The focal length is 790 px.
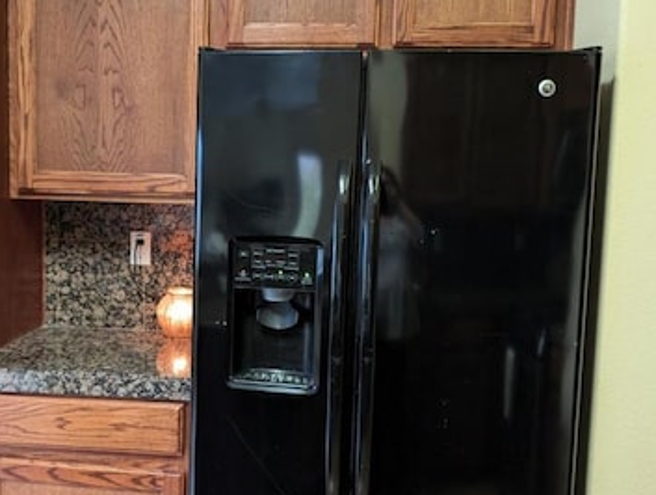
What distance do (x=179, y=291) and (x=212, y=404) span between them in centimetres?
73

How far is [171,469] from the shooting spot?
2.04 meters

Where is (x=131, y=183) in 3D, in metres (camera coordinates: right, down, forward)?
(-0.58, -0.19, 2.27)

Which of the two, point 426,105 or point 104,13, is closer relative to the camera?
point 426,105

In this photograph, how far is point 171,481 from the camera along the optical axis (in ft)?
6.67

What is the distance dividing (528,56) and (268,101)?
55 centimetres

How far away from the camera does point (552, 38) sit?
7.37ft

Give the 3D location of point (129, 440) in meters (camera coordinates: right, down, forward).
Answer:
(-0.52, 0.51, 2.03)

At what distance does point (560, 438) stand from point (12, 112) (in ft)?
5.56

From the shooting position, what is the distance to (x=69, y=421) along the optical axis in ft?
6.63

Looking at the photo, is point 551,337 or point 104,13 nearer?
point 551,337

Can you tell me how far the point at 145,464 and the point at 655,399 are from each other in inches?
48.5

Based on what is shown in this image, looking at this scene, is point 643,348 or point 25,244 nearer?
point 643,348

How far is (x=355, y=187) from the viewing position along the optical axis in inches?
69.1

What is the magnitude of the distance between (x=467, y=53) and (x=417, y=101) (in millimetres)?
141

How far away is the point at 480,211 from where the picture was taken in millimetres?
1753

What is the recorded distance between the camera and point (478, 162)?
1.75 m

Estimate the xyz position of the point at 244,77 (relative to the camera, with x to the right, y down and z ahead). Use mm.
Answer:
(-188, -378, 1764)

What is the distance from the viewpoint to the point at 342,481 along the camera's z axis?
5.88 ft

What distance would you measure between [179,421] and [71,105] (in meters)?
0.97

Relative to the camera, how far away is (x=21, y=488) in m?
2.04
